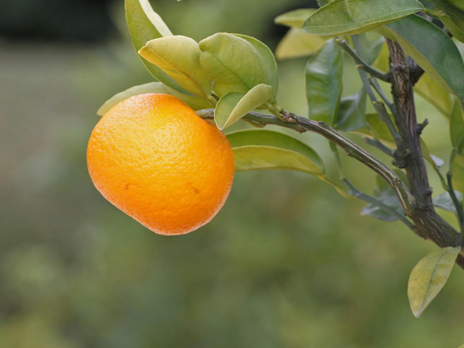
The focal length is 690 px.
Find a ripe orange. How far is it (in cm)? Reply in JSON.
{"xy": [160, 163], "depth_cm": 31.1}
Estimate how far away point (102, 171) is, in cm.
32.0
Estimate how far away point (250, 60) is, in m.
0.30
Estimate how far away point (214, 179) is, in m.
0.32
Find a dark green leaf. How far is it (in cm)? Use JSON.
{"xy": [360, 13], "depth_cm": 27.5}
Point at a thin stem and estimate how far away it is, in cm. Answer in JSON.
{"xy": [377, 203], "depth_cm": 34.7}
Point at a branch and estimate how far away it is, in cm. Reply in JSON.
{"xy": [331, 137], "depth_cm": 30.9}
